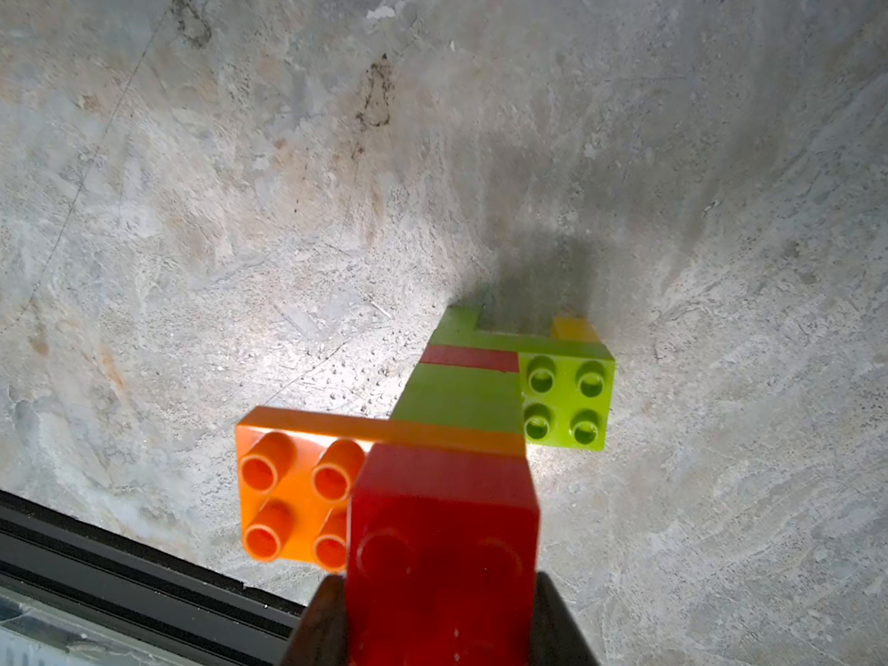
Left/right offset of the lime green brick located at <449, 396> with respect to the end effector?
0.005 meters to the right
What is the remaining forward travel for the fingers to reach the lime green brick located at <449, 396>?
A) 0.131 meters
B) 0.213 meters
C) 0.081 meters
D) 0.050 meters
D
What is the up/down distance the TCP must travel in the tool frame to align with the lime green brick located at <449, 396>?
0.013 meters up
